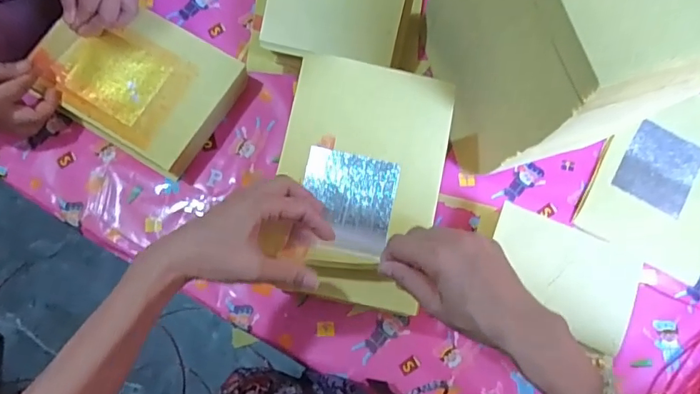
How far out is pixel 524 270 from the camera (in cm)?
55.4

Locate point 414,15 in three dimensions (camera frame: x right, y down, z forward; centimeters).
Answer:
(8.9, -24.9, 68.3)

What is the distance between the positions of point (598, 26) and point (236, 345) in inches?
46.54

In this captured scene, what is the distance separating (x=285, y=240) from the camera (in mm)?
460

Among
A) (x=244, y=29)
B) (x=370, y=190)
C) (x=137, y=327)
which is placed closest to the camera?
(x=137, y=327)

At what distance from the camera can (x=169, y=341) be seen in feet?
4.321

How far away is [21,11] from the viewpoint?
66.9 centimetres

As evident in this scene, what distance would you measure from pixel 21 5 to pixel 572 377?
77.2 centimetres

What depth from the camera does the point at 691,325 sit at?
604 mm

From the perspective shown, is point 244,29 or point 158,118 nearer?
point 158,118

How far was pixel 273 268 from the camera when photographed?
398 millimetres

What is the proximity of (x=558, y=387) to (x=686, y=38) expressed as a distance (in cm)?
25.7

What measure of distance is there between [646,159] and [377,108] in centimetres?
39.7

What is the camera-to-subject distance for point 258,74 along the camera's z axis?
66.3 cm

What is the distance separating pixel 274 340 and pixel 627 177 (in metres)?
0.497

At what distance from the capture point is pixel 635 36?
35.3 cm

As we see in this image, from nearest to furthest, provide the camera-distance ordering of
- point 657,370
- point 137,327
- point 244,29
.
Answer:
1. point 137,327
2. point 657,370
3. point 244,29

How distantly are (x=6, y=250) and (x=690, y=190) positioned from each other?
5.052 feet

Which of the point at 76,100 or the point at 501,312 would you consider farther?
the point at 76,100

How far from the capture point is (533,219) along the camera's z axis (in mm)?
563

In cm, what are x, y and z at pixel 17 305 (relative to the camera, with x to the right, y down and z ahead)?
(-89.1, 29.0, 133.6)

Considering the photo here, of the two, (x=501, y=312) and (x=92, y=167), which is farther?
(x=92, y=167)

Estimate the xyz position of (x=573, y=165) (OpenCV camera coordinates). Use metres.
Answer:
(0.293, -0.041, 0.653)
